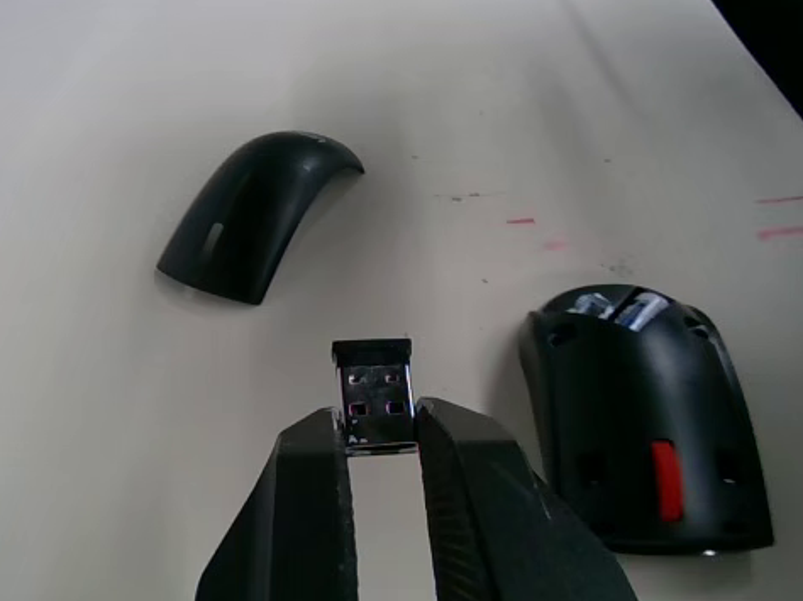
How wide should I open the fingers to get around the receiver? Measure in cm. About 1.1 cm.
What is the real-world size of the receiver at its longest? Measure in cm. About 1.9 cm.
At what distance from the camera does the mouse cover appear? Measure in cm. About 28.6 cm.
